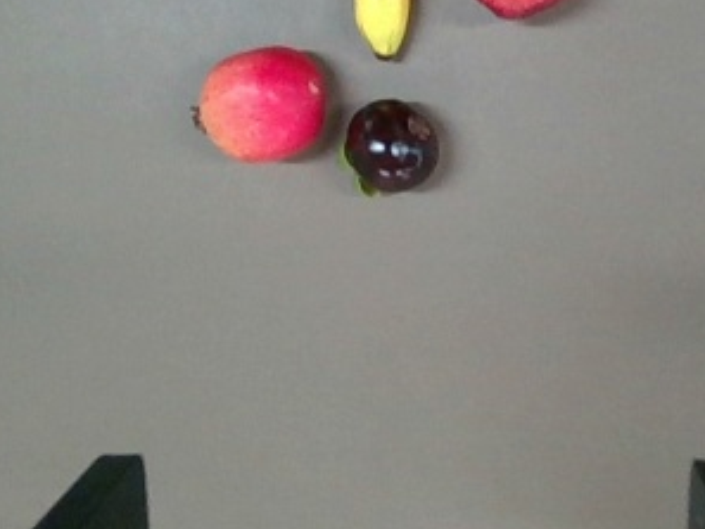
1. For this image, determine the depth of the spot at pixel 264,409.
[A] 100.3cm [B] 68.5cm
B
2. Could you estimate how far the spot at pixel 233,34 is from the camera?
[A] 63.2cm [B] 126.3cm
A
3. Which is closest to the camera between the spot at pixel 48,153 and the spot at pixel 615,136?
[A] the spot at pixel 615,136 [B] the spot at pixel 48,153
A
